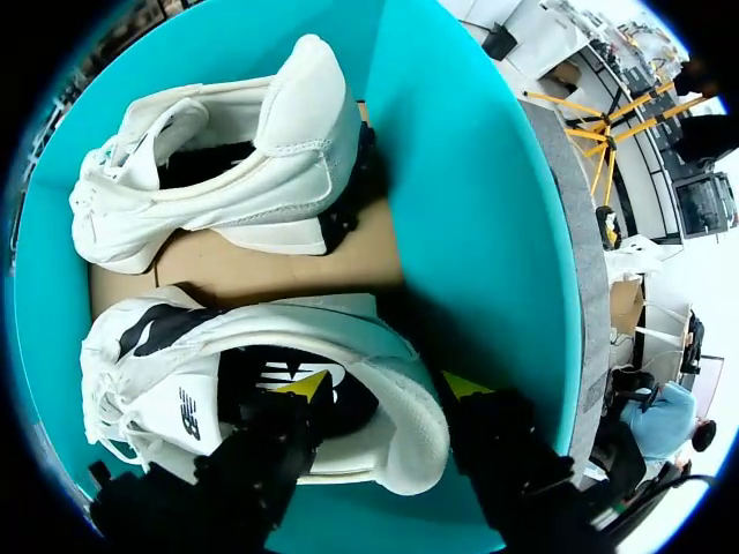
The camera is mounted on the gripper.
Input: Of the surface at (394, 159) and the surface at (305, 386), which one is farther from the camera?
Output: The surface at (394, 159).
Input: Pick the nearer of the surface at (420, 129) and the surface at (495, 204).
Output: The surface at (495, 204).
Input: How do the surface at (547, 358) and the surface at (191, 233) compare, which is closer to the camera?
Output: The surface at (547, 358).
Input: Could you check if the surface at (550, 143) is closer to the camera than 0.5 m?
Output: Yes.
